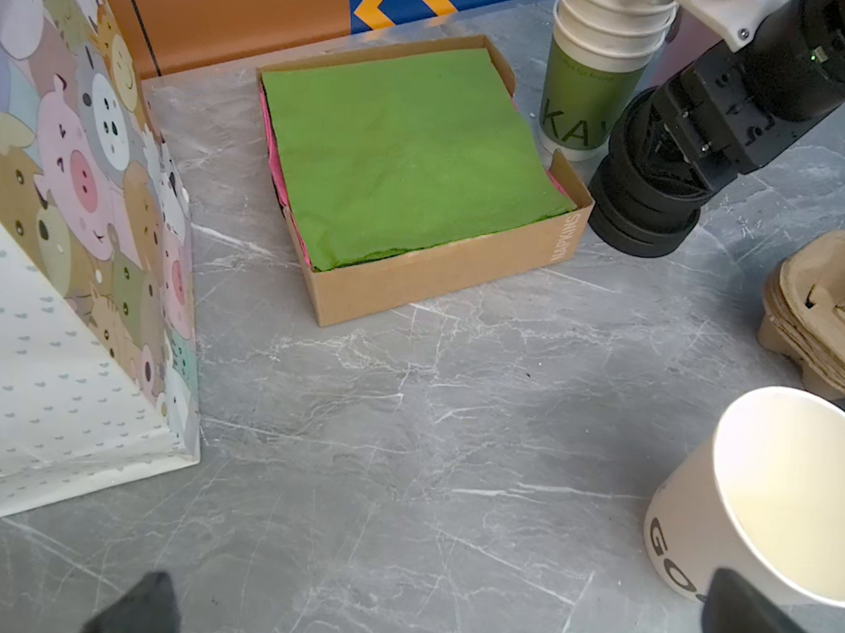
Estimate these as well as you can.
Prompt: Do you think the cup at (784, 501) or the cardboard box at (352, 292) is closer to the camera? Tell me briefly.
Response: The cup.

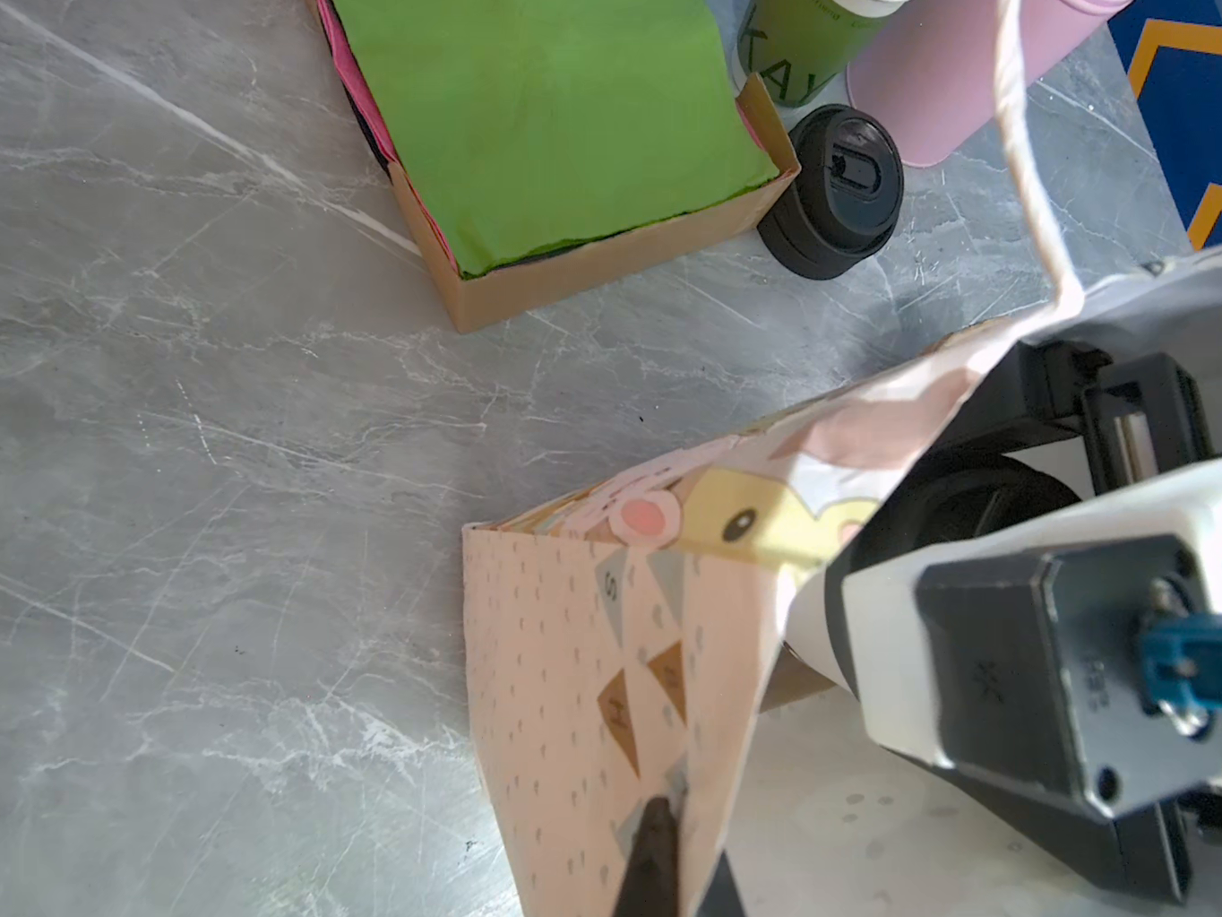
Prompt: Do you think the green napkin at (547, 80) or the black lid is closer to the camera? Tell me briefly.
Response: The green napkin.

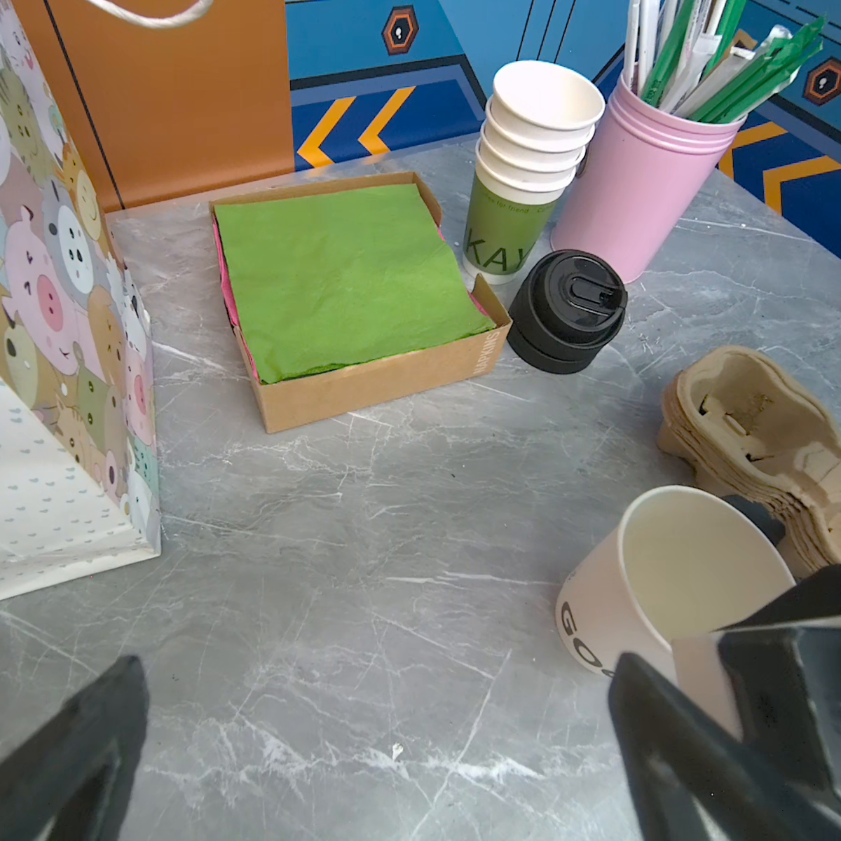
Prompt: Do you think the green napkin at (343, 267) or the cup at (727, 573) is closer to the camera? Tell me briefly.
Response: The cup.

